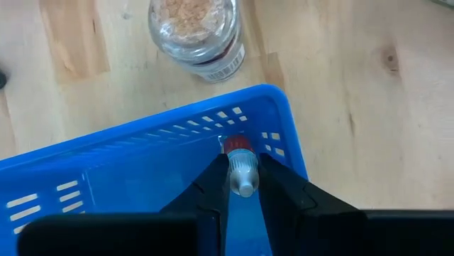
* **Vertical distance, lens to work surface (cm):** 14.6
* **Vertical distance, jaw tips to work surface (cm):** 3.7
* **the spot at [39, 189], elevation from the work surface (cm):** 3.2
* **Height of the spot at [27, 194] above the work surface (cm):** 3.8
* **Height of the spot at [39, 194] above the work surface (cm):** 3.1
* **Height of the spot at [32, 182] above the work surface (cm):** 3.6
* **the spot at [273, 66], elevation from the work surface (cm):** 0.0
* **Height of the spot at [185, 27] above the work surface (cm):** 5.8
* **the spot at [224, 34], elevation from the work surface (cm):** 5.1
